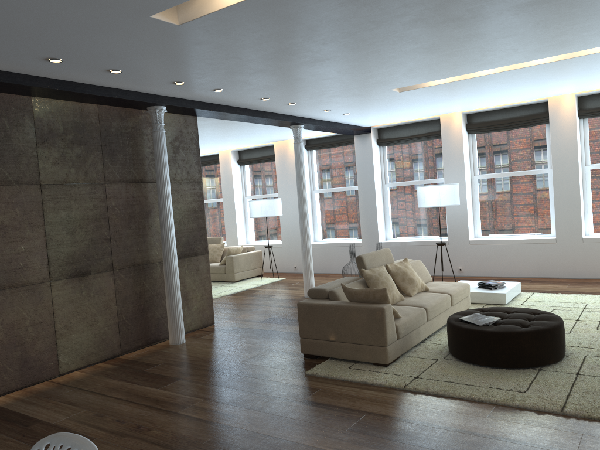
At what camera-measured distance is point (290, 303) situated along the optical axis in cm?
840

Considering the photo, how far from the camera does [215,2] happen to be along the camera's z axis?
363 cm

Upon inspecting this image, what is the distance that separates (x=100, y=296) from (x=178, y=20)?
333 centimetres

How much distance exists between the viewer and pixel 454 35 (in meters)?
4.64

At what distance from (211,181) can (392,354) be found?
961cm

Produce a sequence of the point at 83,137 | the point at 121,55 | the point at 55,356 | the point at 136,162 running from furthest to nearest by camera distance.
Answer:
1. the point at 136,162
2. the point at 83,137
3. the point at 55,356
4. the point at 121,55

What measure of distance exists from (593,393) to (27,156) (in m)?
5.48

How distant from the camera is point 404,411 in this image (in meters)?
3.90

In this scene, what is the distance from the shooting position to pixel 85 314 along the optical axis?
18.6 feet

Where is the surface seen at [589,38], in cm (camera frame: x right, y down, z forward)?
(285, -183, 511)

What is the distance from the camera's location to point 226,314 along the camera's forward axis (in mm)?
7876

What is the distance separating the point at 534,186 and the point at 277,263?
5.75 m

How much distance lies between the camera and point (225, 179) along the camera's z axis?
42.2 feet

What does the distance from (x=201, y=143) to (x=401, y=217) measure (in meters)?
4.42

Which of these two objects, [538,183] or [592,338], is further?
[538,183]

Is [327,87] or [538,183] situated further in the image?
[538,183]

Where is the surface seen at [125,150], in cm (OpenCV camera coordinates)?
(-208, -89, 618)

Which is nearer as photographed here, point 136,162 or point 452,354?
point 452,354

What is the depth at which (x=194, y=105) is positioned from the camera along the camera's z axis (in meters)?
6.55

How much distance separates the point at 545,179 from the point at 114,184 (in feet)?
23.2

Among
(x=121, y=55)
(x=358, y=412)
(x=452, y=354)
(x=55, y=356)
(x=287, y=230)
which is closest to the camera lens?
(x=358, y=412)

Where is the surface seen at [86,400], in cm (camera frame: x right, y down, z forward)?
(-191, 157, 465)

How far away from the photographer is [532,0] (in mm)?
3906
